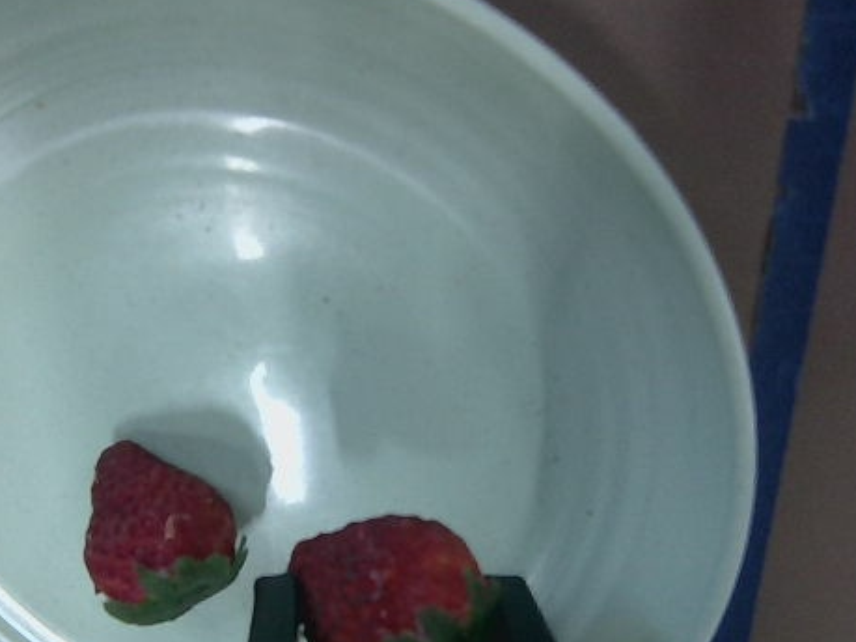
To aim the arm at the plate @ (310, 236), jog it 1.6 cm to the left and 7.1 cm up.
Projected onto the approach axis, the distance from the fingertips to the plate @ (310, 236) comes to 1.8 cm.
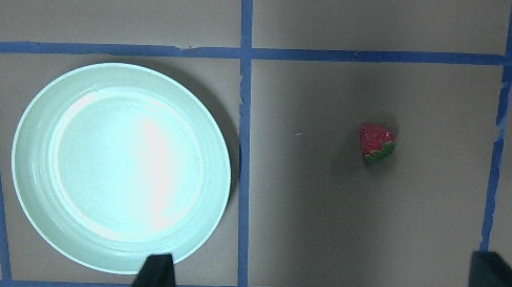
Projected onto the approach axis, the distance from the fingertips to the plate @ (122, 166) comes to 29.8 cm.
